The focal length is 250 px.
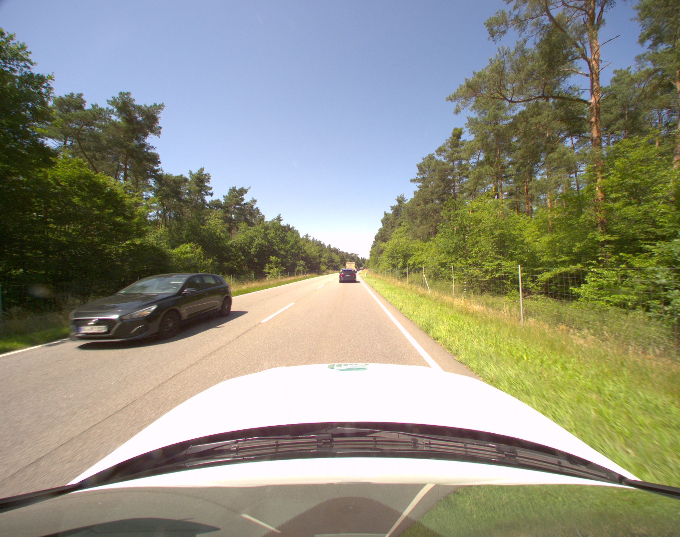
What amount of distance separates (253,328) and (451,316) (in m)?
5.55

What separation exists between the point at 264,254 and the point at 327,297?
3278 cm

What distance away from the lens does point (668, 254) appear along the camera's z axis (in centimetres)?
617

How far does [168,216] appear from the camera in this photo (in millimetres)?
38117

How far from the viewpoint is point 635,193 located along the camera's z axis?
47.6 feet

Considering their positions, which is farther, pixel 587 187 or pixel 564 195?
pixel 564 195

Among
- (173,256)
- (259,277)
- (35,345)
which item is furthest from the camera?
(259,277)

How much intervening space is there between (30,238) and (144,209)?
30.6 ft

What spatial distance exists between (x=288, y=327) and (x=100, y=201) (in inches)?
599

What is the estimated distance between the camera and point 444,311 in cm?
847

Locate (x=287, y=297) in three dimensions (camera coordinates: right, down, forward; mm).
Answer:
(-3032, 1630, 13534)

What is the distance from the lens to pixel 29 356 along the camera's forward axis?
4677mm

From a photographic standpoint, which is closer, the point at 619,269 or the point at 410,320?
the point at 410,320

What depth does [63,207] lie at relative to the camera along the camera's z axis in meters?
14.7

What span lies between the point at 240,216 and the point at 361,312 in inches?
1892

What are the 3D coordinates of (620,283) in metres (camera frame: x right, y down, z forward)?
(10.23, 0.59, 9.44)

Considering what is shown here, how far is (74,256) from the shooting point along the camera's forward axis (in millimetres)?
16530

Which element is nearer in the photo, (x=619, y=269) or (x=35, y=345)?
(x=35, y=345)

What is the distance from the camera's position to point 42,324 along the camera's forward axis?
748 centimetres

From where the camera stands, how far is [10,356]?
472cm

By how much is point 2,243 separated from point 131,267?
17.5ft

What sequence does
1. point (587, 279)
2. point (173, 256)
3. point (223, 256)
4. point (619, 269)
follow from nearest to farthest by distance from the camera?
point (587, 279) → point (619, 269) → point (173, 256) → point (223, 256)

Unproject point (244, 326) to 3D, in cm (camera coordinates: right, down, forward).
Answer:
(-272, 158, 691)
